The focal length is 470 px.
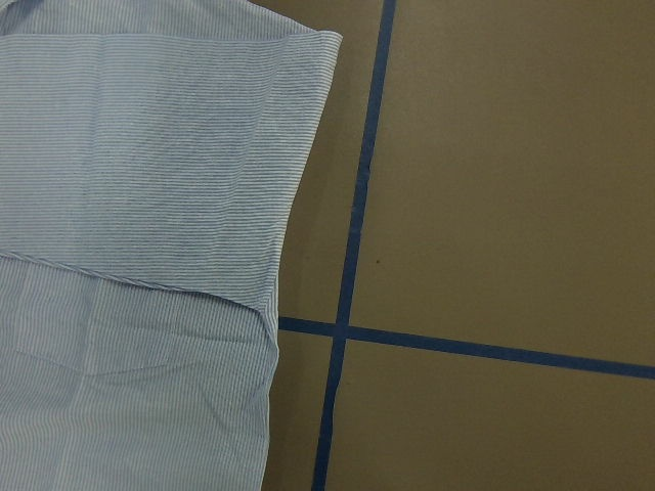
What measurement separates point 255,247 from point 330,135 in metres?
0.11

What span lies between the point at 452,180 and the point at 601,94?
14.6 cm

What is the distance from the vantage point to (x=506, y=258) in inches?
14.69

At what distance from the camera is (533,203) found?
1.240 ft

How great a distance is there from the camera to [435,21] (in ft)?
1.26

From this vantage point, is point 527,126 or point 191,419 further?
point 527,126

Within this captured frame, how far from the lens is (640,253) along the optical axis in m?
0.38

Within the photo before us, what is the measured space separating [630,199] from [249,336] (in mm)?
324

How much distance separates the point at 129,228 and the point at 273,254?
11.0 cm

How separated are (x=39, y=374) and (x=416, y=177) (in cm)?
31.6

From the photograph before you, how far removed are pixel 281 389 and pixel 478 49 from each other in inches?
12.27

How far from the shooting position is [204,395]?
13.80 inches

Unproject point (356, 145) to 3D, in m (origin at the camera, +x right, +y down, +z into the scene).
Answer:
(0.022, -0.078, 0.374)

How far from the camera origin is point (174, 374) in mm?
351

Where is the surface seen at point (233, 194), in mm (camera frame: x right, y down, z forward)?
(-73, -38, 363)

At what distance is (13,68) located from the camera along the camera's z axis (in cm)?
36.0

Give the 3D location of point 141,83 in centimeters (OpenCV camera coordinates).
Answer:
(-14.4, -12.4, 36.4)

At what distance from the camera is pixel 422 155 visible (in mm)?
375

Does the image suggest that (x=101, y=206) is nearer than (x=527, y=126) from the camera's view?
Yes

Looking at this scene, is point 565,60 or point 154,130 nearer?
point 154,130

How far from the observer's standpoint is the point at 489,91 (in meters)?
0.38
